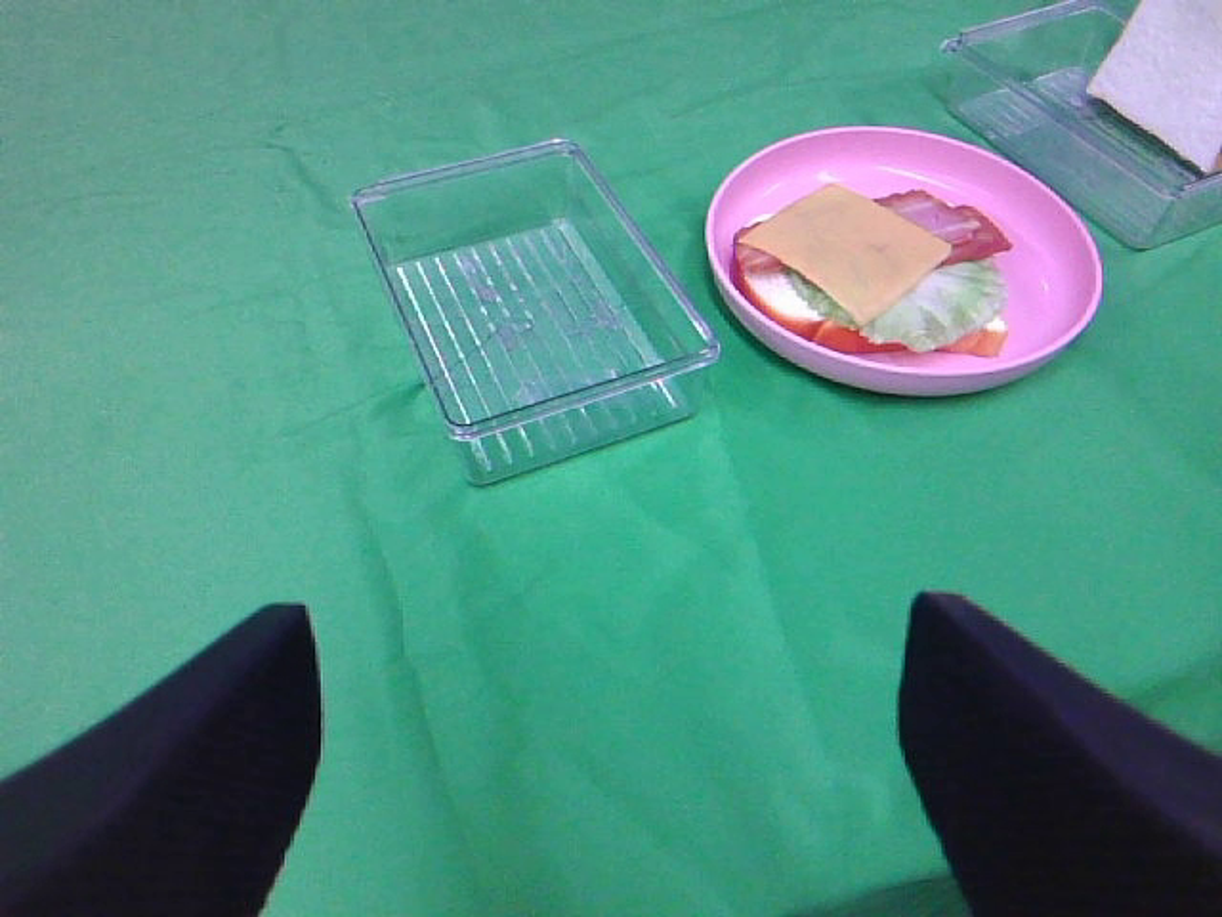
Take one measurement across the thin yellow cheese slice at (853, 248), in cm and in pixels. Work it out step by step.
Physical size ≈ 8.3 cm
Edges: (790, 205), (910, 287)
Apparent size = √((910 - 790)² + (287 - 205)²) = 145 px
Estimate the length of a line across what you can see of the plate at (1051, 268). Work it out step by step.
Physical size ≈ 20.7 cm
Edges: (711, 260), (1098, 260)
Apparent size = 1098 - 711 = 387 px
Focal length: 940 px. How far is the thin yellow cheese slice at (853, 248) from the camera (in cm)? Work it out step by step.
Distance from the camera = focal length × physical size / apparent size = 940 × 8.3 / 145 = 53.8 cm
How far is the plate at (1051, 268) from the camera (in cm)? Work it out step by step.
Distance from the camera = focal length × physical size / apparent size = 940 × 20.7 / 387 = 50.3 cm
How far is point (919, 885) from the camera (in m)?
0.334
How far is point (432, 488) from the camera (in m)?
0.444
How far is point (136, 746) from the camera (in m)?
0.083
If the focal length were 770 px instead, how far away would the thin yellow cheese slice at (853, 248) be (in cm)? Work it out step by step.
Distance from the camera = focal length × physical size / apparent size = 770 × 8.3 / 145 = 44.1 cm
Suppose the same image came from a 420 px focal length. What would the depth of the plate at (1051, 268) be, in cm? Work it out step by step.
Distance from the camera = focal length × physical size / apparent size = 420 × 20.7 / 387 = 22.5 cm
